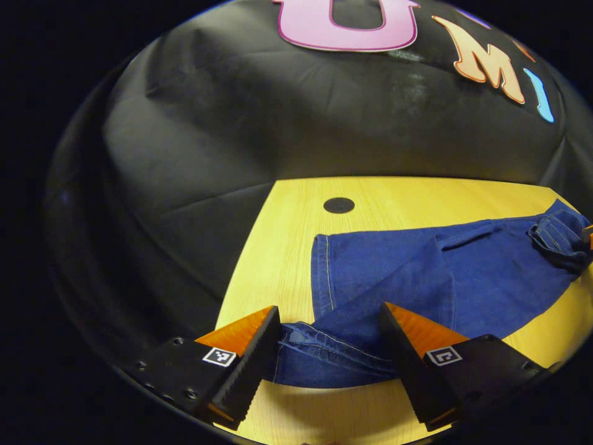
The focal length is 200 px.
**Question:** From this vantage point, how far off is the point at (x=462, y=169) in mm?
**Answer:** ~375 millimeters

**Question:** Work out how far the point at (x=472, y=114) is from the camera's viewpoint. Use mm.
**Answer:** ~257 millimeters

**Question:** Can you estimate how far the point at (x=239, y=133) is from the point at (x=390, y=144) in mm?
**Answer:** ~341 millimeters

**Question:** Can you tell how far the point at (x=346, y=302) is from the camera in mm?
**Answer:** ~177 millimeters

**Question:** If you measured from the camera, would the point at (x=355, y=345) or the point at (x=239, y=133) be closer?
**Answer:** the point at (x=355, y=345)

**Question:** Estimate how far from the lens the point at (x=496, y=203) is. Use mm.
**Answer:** ~283 millimeters

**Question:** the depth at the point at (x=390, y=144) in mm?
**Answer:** ~378 millimeters

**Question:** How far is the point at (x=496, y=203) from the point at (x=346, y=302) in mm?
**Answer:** ~457 millimeters

